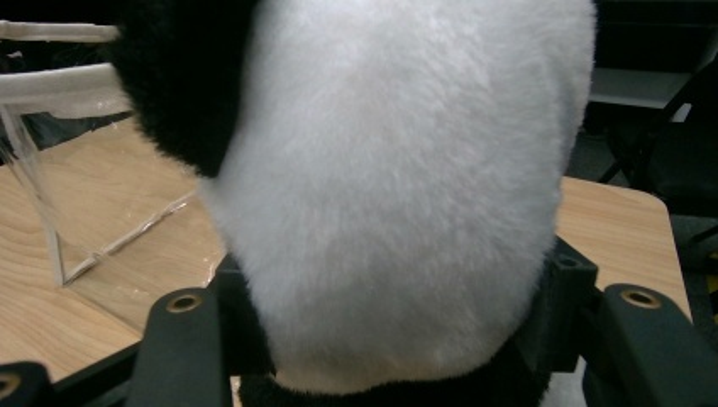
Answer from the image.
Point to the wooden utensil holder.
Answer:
No wooden utensil holder in view.
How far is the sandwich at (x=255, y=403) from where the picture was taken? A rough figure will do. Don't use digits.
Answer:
Can't see any sandwich.
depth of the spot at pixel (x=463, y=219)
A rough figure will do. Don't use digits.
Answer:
Sixty millimetres.
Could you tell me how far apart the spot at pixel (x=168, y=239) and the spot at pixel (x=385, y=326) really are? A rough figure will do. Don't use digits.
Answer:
Three hundred sixty-one millimetres.
